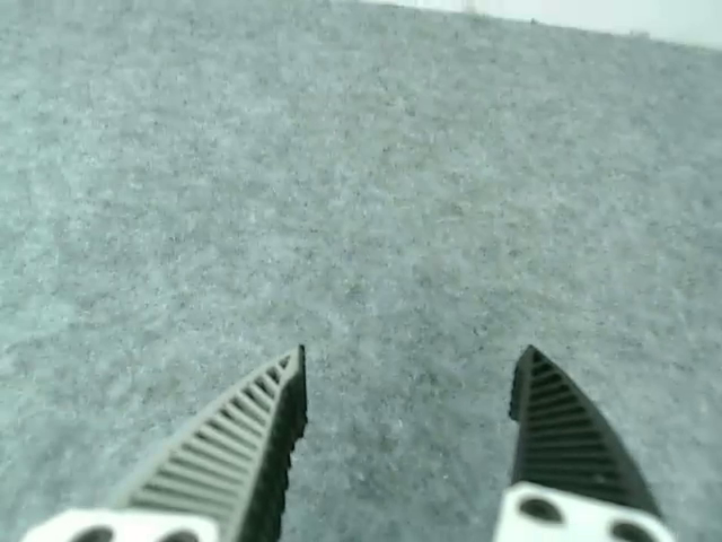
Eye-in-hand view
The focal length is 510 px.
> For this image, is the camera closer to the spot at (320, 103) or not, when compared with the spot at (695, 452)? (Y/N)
N
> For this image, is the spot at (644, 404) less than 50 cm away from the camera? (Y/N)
Y
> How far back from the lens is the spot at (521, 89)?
31.3 cm
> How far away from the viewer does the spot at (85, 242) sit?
21.7 cm
